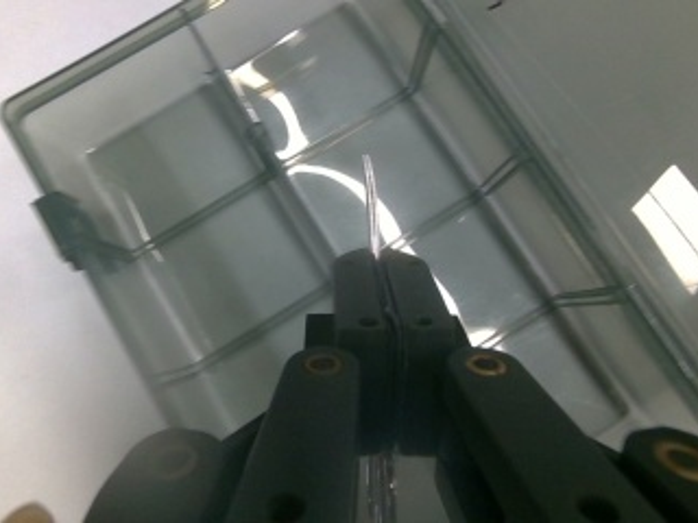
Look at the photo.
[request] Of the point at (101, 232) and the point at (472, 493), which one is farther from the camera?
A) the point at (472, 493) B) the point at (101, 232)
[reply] B
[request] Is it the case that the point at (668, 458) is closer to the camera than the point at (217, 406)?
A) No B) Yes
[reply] B
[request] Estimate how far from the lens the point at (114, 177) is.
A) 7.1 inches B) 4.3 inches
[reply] A
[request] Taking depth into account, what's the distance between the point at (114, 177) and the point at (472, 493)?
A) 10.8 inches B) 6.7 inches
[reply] B
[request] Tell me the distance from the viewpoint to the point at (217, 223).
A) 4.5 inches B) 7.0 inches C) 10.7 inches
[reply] B
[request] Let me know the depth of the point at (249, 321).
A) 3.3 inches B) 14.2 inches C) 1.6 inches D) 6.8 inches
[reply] D
